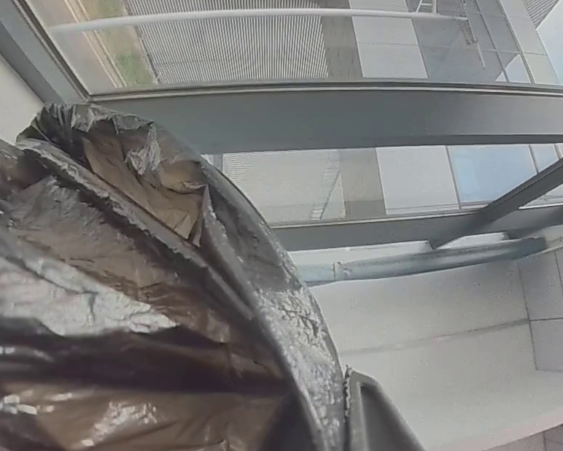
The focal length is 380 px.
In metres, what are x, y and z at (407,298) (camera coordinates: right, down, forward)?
(1.153, 0.697, 3.386)

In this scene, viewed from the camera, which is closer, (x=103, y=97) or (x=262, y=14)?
(x=262, y=14)

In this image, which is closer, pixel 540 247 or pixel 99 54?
pixel 99 54

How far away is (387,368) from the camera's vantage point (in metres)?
3.255

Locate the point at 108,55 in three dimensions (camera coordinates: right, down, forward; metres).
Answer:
(-0.408, -0.379, 0.786)

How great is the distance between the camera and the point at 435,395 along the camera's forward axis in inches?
124.90

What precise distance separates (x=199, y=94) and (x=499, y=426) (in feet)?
8.461

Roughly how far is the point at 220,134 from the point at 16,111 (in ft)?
1.549

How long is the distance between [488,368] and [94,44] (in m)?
3.867

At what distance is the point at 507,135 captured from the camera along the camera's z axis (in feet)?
3.021

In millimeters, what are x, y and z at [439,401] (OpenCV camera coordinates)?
(1342, 1577, 3016)

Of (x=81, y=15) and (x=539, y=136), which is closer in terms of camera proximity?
(x=81, y=15)

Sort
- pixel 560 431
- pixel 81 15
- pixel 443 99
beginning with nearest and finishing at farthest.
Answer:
pixel 81 15 → pixel 443 99 → pixel 560 431

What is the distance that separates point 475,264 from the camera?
3.444 m

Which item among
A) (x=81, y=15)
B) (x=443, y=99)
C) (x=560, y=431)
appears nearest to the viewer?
(x=81, y=15)

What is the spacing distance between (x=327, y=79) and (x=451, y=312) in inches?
121.21

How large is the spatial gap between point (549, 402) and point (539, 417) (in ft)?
0.915

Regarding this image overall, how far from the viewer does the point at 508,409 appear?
234.4cm

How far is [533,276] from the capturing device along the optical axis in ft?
10.646

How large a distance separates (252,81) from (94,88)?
0.420m

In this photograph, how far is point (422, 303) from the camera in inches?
132.78

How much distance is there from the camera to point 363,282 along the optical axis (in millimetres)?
3426

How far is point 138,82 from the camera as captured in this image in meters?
0.907
